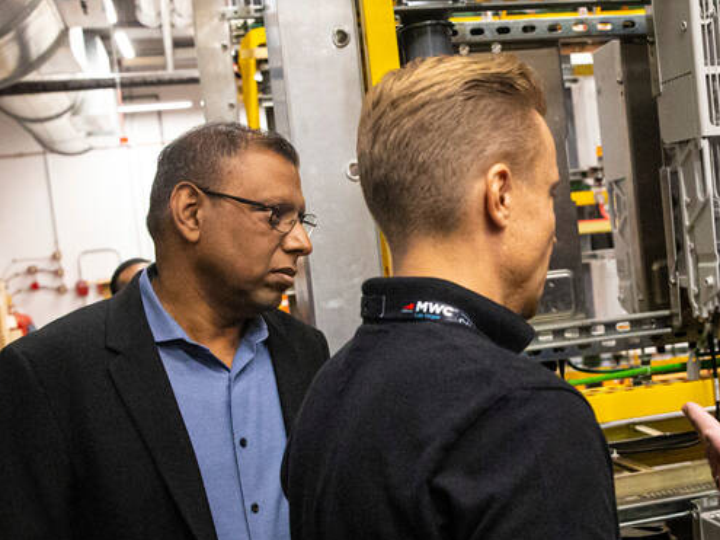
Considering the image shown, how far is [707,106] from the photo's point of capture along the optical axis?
1.99 m

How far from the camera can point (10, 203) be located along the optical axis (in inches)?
512

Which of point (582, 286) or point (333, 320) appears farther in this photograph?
point (582, 286)

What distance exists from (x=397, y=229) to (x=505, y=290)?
13 centimetres

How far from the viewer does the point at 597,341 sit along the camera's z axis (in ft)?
6.94

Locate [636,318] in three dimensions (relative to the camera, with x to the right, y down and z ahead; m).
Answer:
(0.60, 0.10, 2.15)

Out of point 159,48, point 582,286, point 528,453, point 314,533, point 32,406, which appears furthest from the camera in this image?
point 159,48

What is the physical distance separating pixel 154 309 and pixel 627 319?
99 centimetres

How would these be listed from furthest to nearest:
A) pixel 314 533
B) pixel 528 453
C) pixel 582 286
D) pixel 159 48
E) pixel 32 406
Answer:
pixel 159 48
pixel 582 286
pixel 32 406
pixel 314 533
pixel 528 453

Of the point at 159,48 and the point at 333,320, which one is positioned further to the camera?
the point at 159,48

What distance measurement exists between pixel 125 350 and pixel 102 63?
10016 millimetres

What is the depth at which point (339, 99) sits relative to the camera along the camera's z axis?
1.96 meters

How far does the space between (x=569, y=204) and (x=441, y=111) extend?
136 centimetres

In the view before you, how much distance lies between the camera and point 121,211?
13097mm

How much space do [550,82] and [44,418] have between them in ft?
4.29

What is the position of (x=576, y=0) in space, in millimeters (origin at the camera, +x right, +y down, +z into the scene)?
(470, -580, 2202)

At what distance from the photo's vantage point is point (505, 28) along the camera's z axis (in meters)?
2.12

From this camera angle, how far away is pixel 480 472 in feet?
3.02

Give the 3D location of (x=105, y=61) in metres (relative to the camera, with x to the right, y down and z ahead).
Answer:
(-2.53, -2.10, 11.35)

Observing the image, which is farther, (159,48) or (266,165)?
(159,48)

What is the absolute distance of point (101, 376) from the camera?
169 centimetres

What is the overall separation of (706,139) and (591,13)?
0.40m

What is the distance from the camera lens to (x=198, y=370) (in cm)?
176
